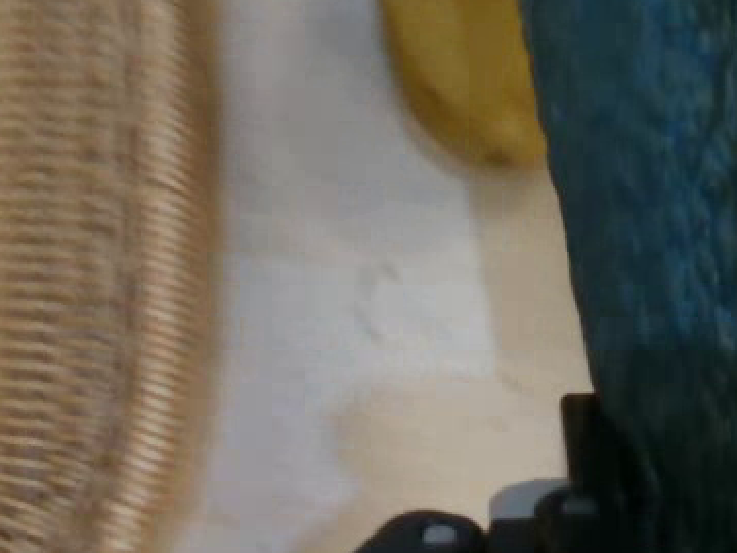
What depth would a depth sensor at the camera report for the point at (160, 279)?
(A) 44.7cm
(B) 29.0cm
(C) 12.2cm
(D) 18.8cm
(B)
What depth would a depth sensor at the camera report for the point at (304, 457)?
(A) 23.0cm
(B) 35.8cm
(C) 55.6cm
(B)
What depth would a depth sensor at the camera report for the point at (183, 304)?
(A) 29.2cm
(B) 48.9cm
(A)
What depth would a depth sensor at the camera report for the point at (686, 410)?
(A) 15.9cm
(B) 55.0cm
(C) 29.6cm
(A)
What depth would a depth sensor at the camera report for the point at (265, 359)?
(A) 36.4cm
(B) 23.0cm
(A)
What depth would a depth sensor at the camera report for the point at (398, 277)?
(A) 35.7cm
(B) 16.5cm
(A)
